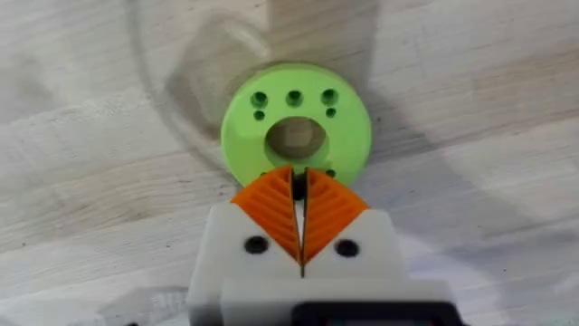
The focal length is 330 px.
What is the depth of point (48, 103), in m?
0.200
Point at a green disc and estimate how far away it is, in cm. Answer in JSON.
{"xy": [294, 90], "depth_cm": 17.8}
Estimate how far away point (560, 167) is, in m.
0.228
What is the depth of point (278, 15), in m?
0.179
